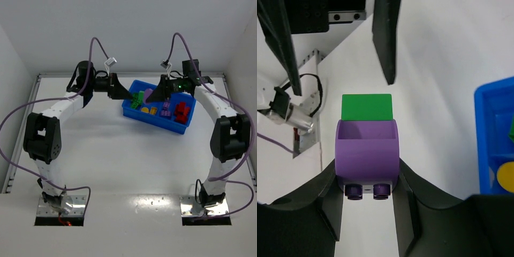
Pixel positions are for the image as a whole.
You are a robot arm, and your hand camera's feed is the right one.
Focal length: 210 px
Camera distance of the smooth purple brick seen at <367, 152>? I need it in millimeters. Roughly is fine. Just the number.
105
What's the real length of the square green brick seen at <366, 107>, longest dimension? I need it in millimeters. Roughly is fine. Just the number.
31
